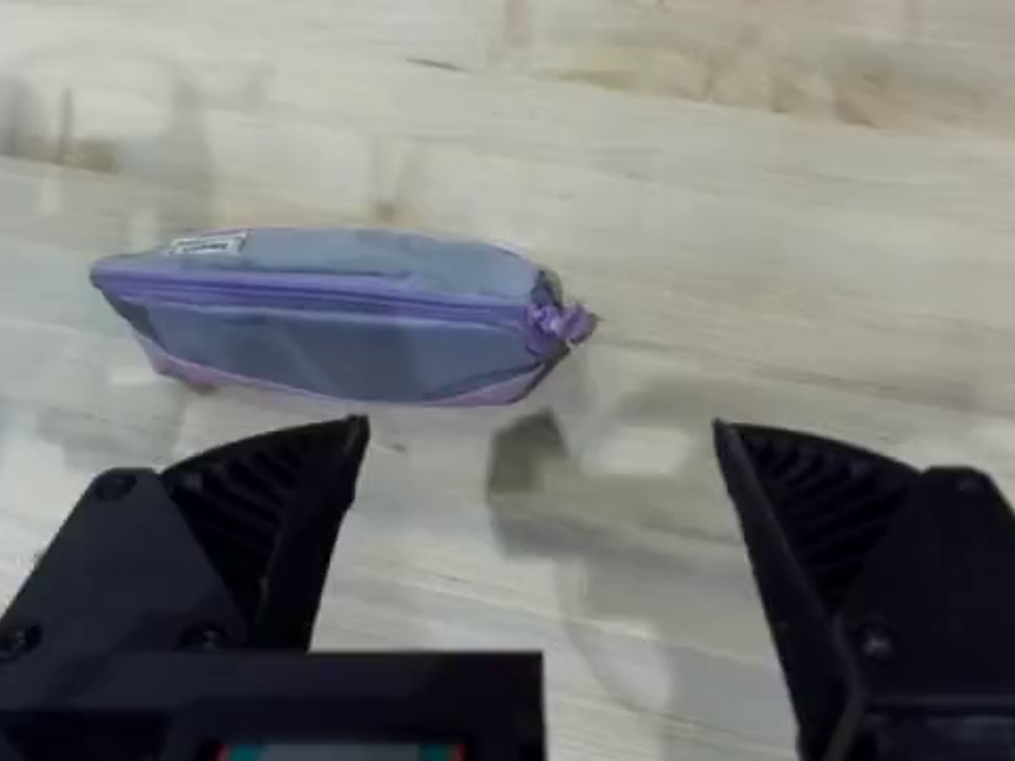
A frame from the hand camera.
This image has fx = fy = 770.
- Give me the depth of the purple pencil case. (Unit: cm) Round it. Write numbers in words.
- Thirty-five centimetres
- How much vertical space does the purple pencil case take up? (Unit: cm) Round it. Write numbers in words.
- Eight centimetres
